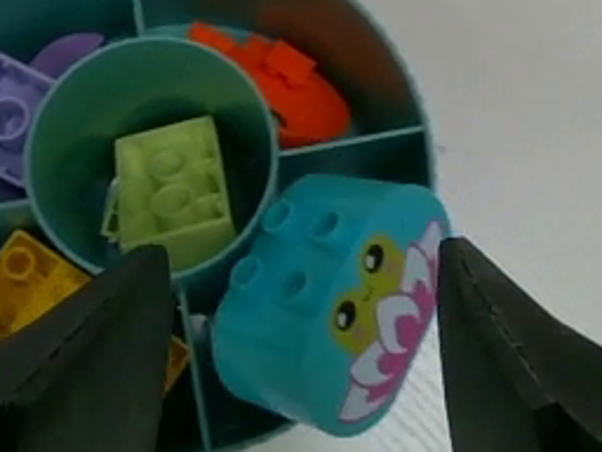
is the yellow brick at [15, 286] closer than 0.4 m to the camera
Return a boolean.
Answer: true
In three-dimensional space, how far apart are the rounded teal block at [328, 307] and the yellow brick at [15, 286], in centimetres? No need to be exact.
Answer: 10 cm
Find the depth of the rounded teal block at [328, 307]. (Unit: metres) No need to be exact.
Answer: 0.21 m
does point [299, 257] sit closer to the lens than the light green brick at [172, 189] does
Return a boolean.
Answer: true
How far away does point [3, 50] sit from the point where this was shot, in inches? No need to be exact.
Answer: 11 in
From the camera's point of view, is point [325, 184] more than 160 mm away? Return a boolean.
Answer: true
